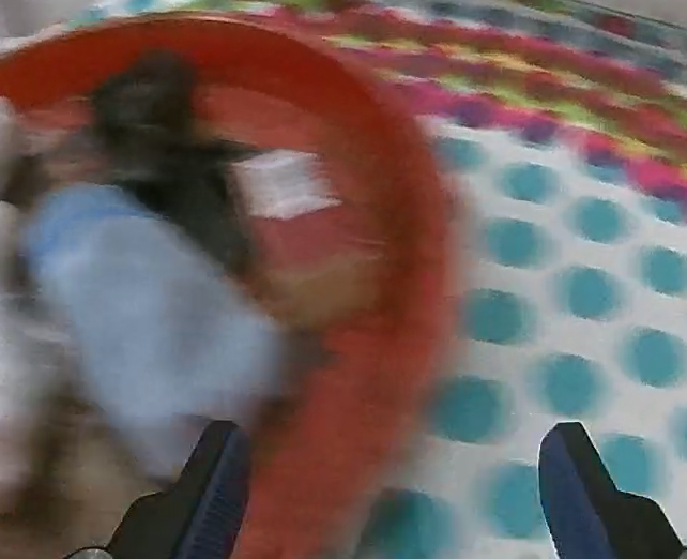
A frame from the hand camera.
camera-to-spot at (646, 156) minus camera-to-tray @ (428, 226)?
68 mm

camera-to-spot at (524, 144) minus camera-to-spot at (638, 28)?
-65 mm

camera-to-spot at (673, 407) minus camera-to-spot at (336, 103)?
-92 mm

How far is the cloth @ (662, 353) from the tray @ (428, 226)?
95 mm

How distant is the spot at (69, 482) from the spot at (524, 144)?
236 mm

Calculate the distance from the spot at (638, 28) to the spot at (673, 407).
263 mm

